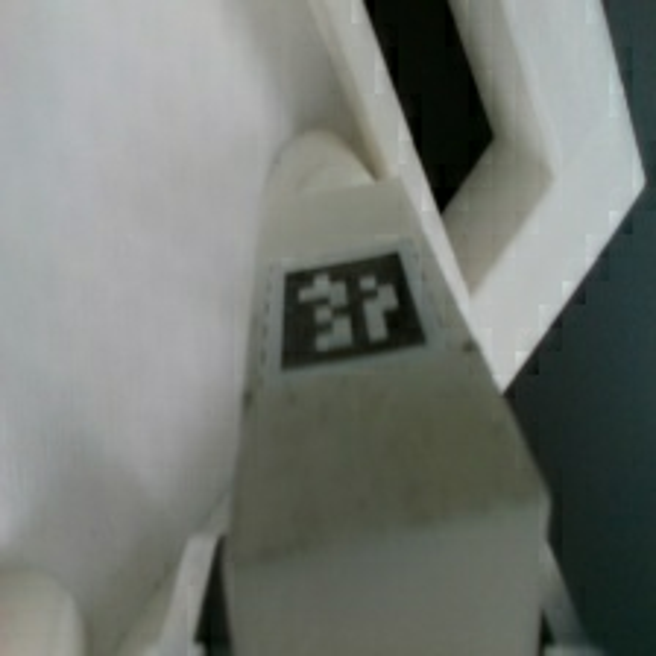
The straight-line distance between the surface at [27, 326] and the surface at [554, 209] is 14.0 centimetres.
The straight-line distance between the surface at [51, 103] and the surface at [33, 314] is 3.2 centimetres.
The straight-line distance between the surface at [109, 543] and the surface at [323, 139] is 9.5 centimetres.
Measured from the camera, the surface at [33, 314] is 12.3 centimetres away.
